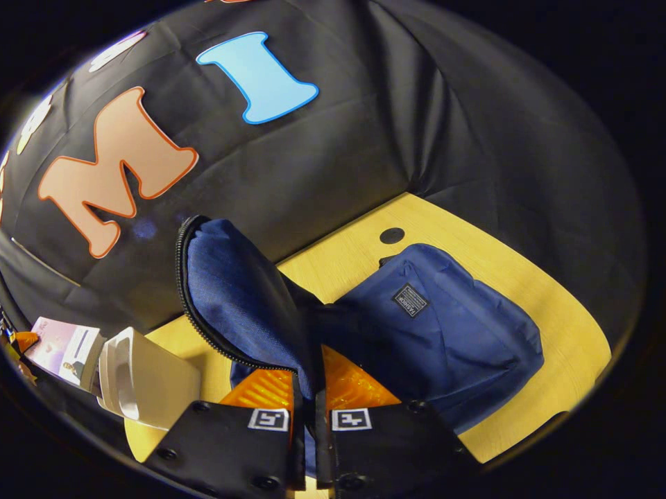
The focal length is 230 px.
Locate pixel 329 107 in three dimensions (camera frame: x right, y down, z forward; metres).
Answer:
(0.001, -0.315, 0.351)

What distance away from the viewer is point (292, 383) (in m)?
0.084

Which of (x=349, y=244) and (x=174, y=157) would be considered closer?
(x=174, y=157)

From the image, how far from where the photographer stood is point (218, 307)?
86 mm

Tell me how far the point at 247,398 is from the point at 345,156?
1.520ft

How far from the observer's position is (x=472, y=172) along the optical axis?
19.13 inches

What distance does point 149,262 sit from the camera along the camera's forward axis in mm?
387

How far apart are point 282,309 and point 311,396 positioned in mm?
54

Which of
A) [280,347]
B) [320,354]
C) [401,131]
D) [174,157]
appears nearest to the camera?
[280,347]

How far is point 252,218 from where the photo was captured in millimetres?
435

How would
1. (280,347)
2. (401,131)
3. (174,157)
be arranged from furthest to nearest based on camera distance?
(401,131) → (174,157) → (280,347)

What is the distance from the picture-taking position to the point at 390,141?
43.3 centimetres

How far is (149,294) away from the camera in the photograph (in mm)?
437

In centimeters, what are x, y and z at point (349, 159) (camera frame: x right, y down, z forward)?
(3.9, -21.5, 43.1)

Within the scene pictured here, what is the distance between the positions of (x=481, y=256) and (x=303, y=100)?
44.1 centimetres

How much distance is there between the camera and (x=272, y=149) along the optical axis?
36.7 centimetres

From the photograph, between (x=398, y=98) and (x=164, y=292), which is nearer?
(x=398, y=98)

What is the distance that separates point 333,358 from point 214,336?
6.7cm

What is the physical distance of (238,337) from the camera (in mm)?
88

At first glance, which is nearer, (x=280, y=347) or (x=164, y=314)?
(x=280, y=347)

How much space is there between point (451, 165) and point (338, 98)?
33.8 centimetres

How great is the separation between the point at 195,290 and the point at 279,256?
0.438 m

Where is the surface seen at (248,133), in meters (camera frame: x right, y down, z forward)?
(-0.148, -0.243, 0.333)
